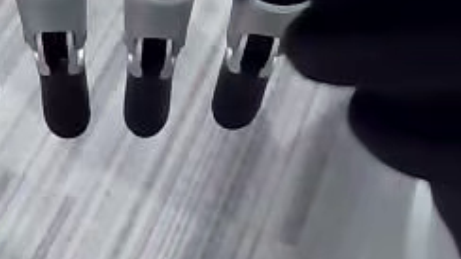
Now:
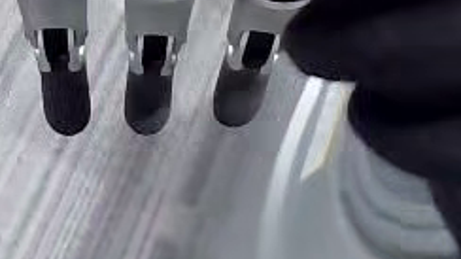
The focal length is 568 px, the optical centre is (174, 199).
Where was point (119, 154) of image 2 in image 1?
[211, 188]
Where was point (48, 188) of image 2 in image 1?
[135, 221]
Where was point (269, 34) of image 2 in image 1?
on the gripper
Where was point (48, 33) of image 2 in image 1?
on the gripper
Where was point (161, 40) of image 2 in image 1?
on the gripper
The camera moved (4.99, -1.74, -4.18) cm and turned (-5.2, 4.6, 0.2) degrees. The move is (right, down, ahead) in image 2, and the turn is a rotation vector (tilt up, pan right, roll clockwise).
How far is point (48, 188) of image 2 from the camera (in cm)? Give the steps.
Match in image 1: (135, 221)
Lens distortion: small
Without the rotation = (135, 221) rotated by (5.2, -4.6, -0.2) degrees = (89, 170)
Disparity in x = 89 − 48 = 41 px
Pixels from centre = 89 − 174 = -85 px
Depth = (focal length × move right − pixels from centre × move ahead) ÷ disparity = (568 × 4.99 − (-85) × (-4.18)) ÷ 41 = (2834.32 − 355.3) ÷ 41 = 2479.02 ÷ 41 = 60.5 cm
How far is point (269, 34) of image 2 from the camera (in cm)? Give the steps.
Match in image 1: it moves with the camera, so can't triangulate
Depth by eye ≈ 14.3 cm
